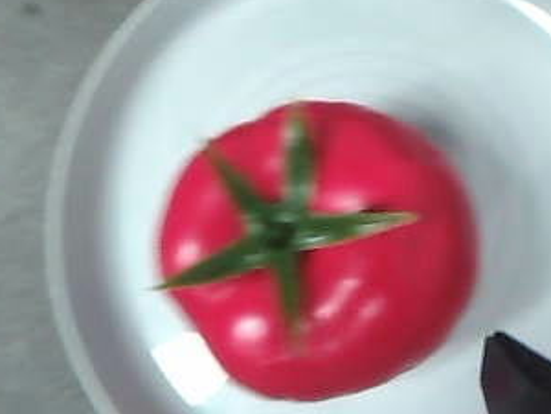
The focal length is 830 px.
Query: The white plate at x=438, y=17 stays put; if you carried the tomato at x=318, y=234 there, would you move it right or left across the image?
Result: Right.
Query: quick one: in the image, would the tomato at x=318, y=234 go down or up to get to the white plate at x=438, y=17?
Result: Up.
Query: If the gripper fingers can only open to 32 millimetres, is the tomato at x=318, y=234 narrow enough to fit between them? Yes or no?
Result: No.
